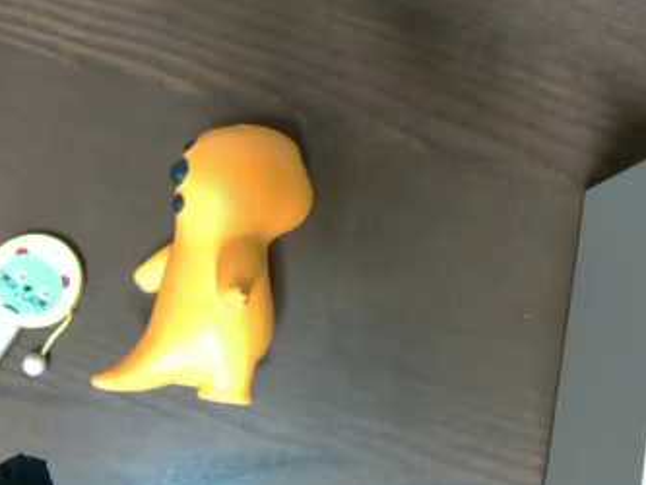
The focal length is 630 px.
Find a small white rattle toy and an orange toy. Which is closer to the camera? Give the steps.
Small white rattle toy: pixel (33, 270), depth ≈ 33.7 cm
Orange toy: pixel (241, 175), depth ≈ 29.9 cm
Depths: 29.9 < 33.7
Answer: orange toy
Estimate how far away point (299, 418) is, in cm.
34.8
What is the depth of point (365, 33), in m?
0.37
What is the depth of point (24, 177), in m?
0.35
